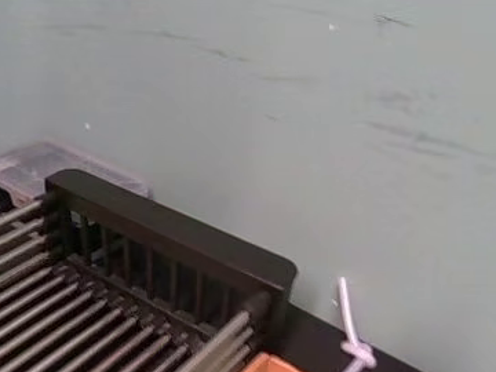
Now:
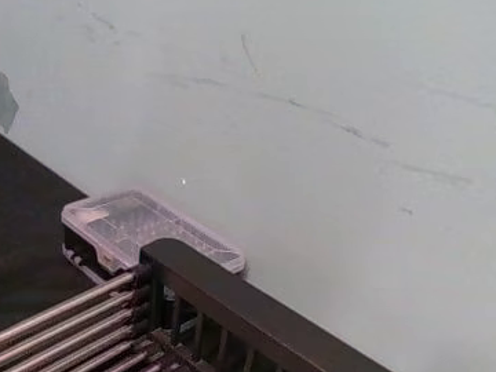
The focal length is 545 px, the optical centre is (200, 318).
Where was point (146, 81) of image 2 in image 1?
[39, 34]
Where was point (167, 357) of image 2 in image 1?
[83, 277]
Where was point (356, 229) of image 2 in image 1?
[233, 141]
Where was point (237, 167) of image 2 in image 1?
[129, 102]
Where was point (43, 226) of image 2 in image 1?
out of view
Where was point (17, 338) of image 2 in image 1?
out of view
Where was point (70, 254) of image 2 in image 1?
out of view
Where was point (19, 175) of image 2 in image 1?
out of view
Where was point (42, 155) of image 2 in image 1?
out of view
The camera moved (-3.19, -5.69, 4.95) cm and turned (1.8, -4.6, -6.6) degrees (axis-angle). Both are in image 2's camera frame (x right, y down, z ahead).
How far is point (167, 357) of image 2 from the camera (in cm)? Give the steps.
Same point in image 1: (83, 277)
Lens distortion: small
Without the rotation = (83, 277) rotated by (-1.8, 4.6, 6.6) degrees = (133, 284)
Disparity in y = 284 - 357 = -73 px
Pixels from centre = 284 - 318 = -34 px
Depth = (focal length * move down - pixels from centre * move ahead) / disparity = (545 * (-5.69) - (-34) * 4.95) / (-73) = (-3101.05 - (-168.3)) / (-73) = -2932.75 / (-73) = 40.2 cm
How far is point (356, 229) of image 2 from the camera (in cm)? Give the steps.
Same point in image 1: (233, 141)
Lens distortion: small
Without the rotation = (233, 141) rotated by (-1.8, 4.6, 6.6) degrees = (296, 166)
Disparity in y = 166 - 229 = -63 px
Pixels from centre = 166 - 318 = -152 px
Depth = (focal length * move down - pixels from centre * move ahead) / disparity = (545 * (-5.69) - (-152) * 4.95) / (-63) = (-3101.05 - (-752.4)) / (-63) = -2348.65 / (-63) = 37.3 cm
